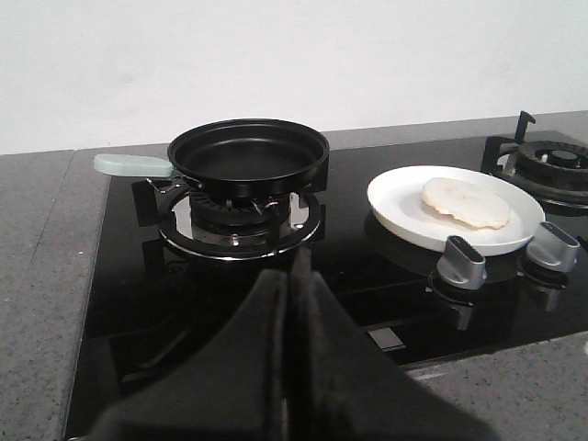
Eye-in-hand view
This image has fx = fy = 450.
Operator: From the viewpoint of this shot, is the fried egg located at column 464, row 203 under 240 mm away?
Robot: no
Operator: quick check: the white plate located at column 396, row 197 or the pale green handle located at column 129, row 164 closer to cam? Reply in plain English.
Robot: Of the white plate located at column 396, row 197 and the pale green handle located at column 129, row 164, the lower depth value goes to the pale green handle.
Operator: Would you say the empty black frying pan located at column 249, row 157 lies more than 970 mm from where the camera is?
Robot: no
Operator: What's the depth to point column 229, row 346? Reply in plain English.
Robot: Point column 229, row 346 has a depth from the camera of 75 mm.
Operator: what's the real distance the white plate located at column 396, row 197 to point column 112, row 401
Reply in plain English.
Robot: As the crow flies, the white plate located at column 396, row 197 to point column 112, row 401 is 371 mm.
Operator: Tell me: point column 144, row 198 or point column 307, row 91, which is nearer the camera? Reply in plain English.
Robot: Between point column 144, row 198 and point column 307, row 91, the one that comes first in depth is point column 144, row 198.
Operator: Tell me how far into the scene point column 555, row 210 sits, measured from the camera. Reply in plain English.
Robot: Measured from the camera, point column 555, row 210 is 532 mm away.
